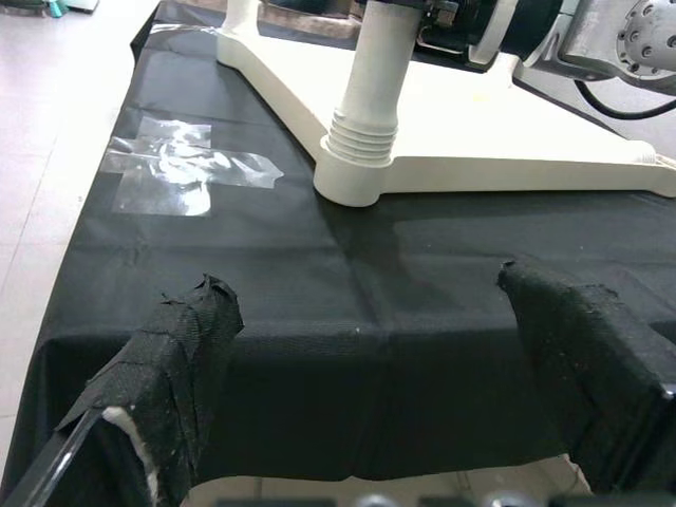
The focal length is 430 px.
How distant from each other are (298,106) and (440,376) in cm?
27.2

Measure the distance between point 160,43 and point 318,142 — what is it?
31.8cm

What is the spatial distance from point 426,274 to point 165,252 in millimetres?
159

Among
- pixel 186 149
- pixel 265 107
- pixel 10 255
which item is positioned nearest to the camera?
pixel 186 149

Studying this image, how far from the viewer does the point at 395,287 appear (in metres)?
0.26

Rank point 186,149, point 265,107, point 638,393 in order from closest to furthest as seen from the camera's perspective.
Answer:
point 638,393
point 186,149
point 265,107

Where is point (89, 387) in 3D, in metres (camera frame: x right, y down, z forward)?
(-0.039, 0.021, 0.064)

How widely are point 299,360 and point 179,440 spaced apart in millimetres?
144

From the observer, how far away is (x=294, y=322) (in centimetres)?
21.9

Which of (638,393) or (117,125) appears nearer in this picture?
(638,393)

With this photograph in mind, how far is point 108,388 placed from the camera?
0.203 feet

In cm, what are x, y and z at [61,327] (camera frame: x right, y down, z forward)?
(-12.4, 3.6, 18.5)

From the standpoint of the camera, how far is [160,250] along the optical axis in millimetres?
236

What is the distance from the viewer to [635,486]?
0.06 metres

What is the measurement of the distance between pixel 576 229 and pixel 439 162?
5.68 inches

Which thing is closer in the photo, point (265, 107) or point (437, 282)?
point (437, 282)

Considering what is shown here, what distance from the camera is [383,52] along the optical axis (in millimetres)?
261

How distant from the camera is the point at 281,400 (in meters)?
0.22

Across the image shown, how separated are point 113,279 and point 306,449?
0.14 meters

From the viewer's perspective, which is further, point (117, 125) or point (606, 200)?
point (606, 200)

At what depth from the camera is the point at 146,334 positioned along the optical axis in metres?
0.07

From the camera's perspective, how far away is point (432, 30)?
240 mm

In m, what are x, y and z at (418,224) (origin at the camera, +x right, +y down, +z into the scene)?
(0.057, -0.018, 0.326)
